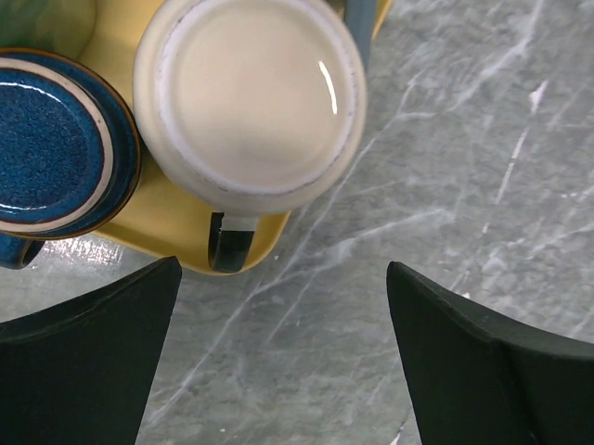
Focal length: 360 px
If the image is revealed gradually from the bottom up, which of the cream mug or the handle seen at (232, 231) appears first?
the handle
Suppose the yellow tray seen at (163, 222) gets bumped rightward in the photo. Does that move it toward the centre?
yes
